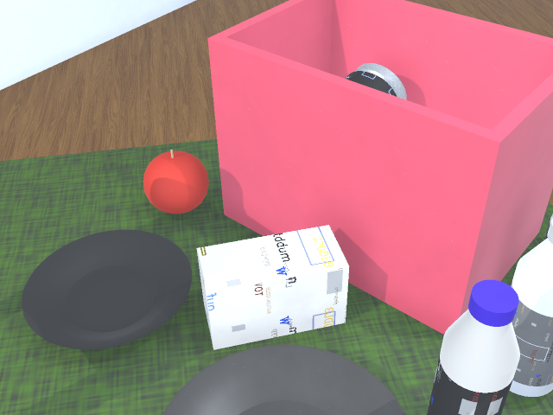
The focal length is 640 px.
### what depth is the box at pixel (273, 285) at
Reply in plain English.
The box at pixel (273, 285) appears at a camera distance of 56.6 cm.

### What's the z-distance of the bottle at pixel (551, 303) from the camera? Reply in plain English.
Measured from the camera, the bottle at pixel (551, 303) is 48.2 cm away.

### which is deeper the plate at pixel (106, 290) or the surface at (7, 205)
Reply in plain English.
In this photo, of the plate at pixel (106, 290) and the surface at (7, 205), the more distant one is the surface at (7, 205).

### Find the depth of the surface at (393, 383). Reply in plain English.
The surface at (393, 383) lies at roughly 56.6 cm from the camera.

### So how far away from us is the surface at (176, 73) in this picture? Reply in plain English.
The z-distance from the camera to the surface at (176, 73) is 283.0 cm.

